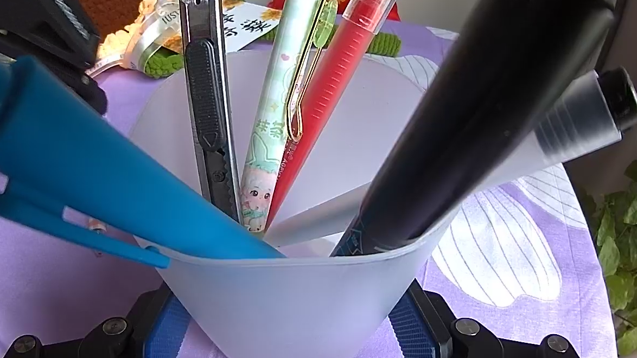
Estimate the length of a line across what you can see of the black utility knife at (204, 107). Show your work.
Actual size ~ 1.0 cm
Opposite edges: (189, 109), (229, 105)
Size in the image = sqrt((229 - 189)**2 + (109 - 105)**2) = 40 px
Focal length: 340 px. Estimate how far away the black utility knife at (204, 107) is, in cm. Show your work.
Depth = focal length * actual size / size in the image = 340 * 1.0 / 40 = 8.5 cm
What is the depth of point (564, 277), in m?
0.128
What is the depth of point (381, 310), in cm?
8.1
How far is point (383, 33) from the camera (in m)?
0.286
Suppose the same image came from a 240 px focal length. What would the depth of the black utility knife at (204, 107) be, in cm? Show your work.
Depth = focal length * actual size / size in the image = 240 * 1.0 / 40 = 6.0 cm
